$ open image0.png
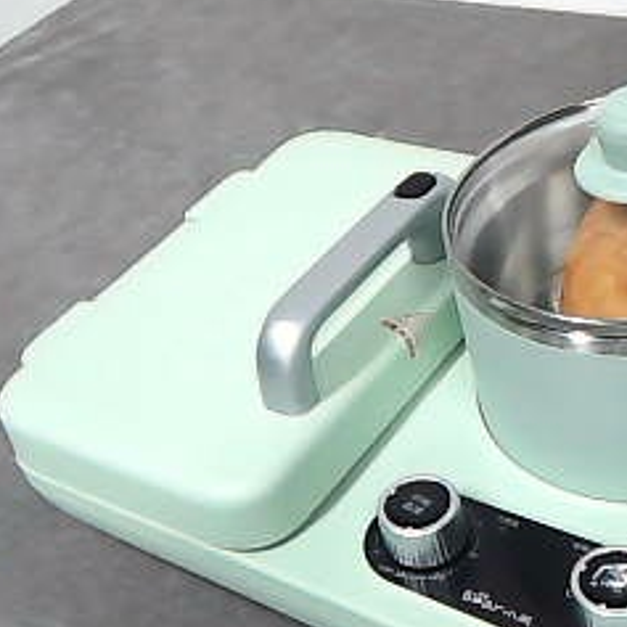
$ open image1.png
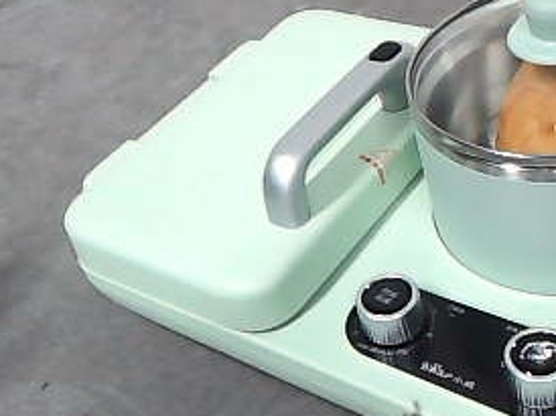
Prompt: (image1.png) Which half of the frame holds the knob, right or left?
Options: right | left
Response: right

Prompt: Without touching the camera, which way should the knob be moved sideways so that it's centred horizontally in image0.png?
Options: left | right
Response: left

